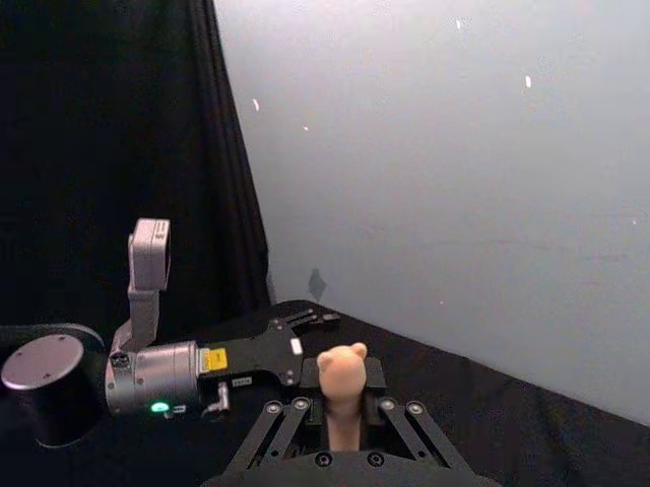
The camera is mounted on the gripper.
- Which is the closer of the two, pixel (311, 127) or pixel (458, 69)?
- Pixel (458, 69) sits closer.
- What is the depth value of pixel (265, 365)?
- Roughly 14.4 inches from the viewpoint.
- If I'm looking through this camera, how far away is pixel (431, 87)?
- About 20.5 inches from the camera.
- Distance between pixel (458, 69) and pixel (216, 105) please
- That's roughly 24.8 inches.
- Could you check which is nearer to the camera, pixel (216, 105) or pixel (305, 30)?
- Looks like pixel (305, 30).
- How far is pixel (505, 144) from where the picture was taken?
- About 18.1 inches.
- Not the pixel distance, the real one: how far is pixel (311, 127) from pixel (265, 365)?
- Close to 20.0 inches.
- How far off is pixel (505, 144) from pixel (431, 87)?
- Around 5.1 inches.
